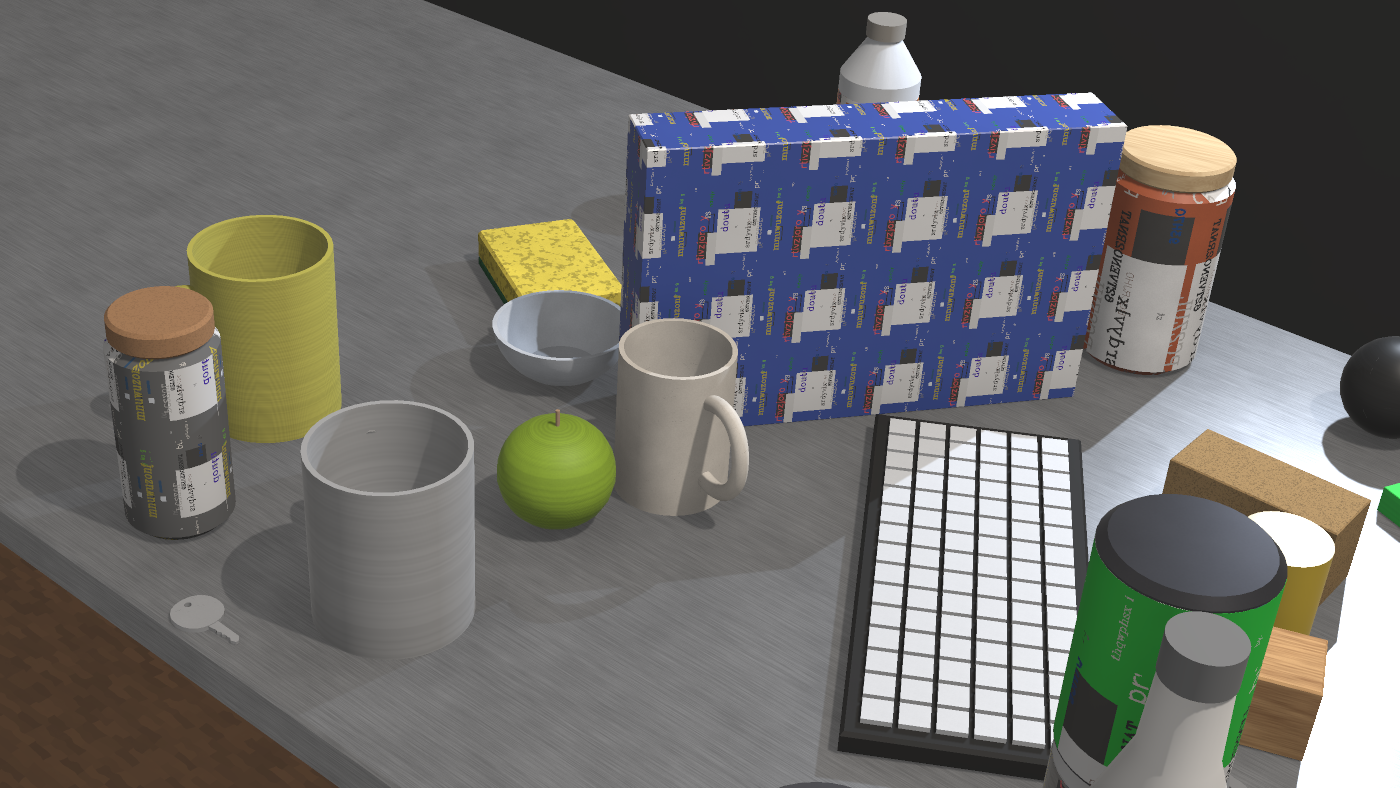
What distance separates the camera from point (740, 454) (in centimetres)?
102.6

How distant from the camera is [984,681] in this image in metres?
0.94

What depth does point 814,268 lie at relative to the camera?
1.11 m

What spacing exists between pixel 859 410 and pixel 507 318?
0.24m

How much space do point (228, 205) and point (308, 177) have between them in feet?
0.24

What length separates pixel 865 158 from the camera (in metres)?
1.08

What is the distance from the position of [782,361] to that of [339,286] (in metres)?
0.34

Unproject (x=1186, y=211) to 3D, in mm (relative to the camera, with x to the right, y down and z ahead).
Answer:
(313, -117, 1175)

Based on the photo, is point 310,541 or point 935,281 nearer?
point 310,541

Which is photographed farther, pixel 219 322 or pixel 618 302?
pixel 618 302

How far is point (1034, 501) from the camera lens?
1083mm

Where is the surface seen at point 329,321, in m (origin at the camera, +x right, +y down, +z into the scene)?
(-0.224, -0.044, 1.106)

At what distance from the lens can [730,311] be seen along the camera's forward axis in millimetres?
1114

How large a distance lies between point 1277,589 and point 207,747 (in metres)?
1.58

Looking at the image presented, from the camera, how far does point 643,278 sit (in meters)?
1.09

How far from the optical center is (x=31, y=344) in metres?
1.20

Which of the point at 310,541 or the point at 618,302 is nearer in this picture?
the point at 310,541
